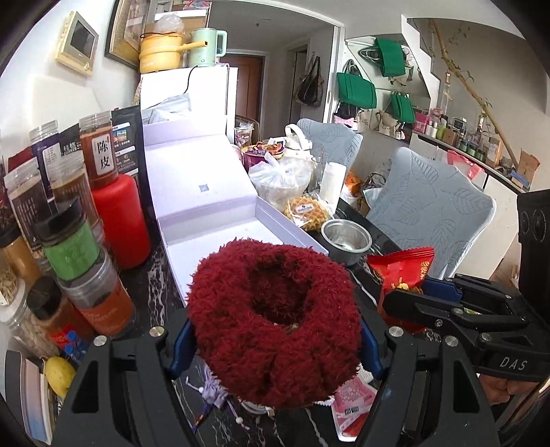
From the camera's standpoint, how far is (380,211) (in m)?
0.717

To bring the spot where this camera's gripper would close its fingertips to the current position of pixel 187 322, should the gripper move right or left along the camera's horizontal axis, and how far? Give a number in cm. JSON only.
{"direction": "left", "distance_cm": 3.7}

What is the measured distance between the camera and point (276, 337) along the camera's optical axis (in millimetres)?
73

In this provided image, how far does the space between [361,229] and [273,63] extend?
378.6 cm

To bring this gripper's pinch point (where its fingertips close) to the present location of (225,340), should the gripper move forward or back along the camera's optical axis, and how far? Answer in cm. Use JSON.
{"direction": "back", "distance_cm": 6.0}

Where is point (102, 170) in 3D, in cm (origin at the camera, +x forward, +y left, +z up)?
(23.2, 26.1, 9.5)

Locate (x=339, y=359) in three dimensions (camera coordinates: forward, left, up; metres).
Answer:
(0.067, -0.025, -0.049)

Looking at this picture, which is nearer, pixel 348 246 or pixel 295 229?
pixel 295 229

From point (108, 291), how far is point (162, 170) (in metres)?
0.302

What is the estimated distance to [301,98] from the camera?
2020 mm

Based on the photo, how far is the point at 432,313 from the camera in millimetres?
87

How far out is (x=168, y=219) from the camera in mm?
364

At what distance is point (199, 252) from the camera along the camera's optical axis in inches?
14.69

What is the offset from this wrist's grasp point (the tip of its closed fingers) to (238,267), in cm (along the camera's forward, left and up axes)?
(-3.4, 1.6, 1.9)

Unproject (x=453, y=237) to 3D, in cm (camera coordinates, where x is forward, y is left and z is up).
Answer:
(47.2, -54.9, -1.5)

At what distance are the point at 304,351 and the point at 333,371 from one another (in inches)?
0.56

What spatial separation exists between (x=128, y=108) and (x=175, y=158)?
0.562 ft

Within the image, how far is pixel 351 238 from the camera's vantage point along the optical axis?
0.413 meters

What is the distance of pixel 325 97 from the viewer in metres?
1.750

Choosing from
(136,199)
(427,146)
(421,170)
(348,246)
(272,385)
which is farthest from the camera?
(427,146)

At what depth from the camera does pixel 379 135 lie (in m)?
2.044

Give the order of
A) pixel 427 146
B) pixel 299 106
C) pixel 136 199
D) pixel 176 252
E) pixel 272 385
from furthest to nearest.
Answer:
1. pixel 299 106
2. pixel 427 146
3. pixel 176 252
4. pixel 136 199
5. pixel 272 385

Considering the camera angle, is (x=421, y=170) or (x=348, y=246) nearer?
(x=348, y=246)

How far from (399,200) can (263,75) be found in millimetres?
3677

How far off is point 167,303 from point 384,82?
278.4 cm

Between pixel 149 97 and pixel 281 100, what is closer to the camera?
pixel 149 97

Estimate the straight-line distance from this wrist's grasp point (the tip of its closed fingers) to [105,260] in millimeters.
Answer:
209
